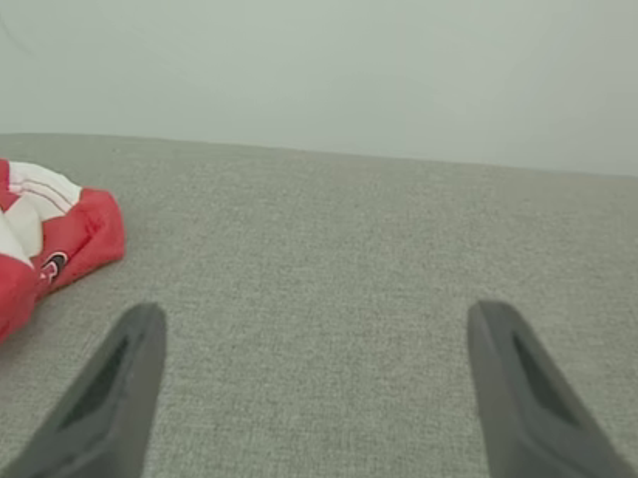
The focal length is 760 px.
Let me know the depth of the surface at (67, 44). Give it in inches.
approx. 24.0in
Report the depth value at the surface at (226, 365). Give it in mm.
approx. 263mm
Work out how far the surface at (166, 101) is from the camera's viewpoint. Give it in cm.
approx. 62.3cm
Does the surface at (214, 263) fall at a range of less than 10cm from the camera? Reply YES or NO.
NO
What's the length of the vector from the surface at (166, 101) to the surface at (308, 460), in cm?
approx. 45.2cm
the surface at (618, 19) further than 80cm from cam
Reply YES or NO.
NO
